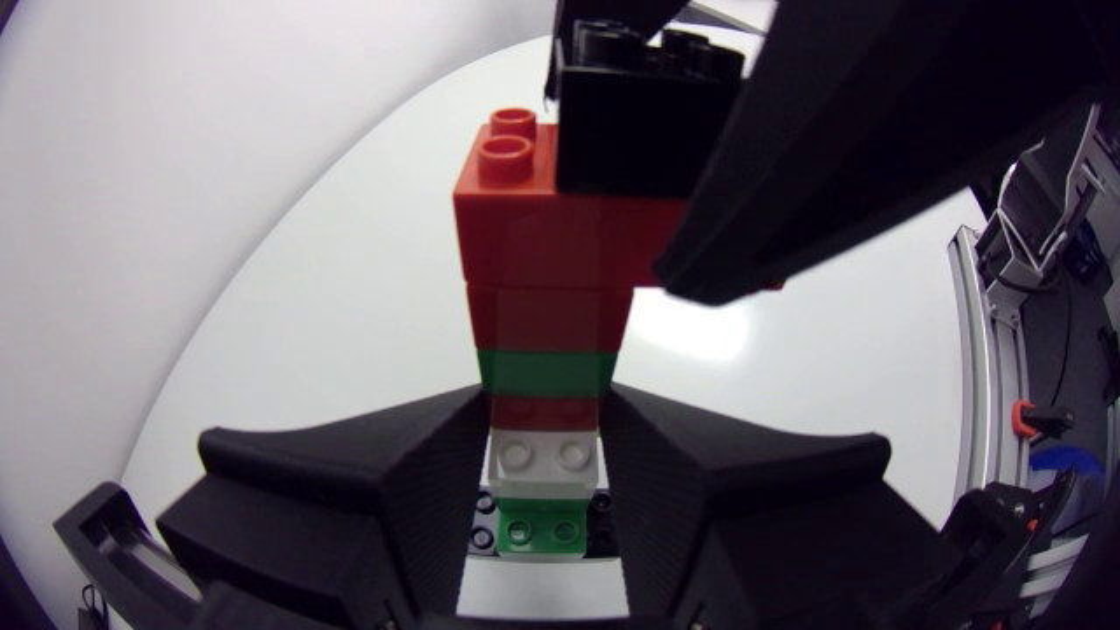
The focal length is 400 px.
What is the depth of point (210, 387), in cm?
35.4
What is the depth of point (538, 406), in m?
0.099
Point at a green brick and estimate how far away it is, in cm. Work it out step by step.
Position in the image: (557, 375)
Edge pixels: (479, 372), (610, 376)
Size in pixels = √((610 − 479)² + (376 − 372)²) = 131 px
True size ≈ 3.1 cm
Depth = focal length × true size / size in pixels = 400 × 3.1 / 131 = 9.5 cm
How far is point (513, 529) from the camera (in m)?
0.117
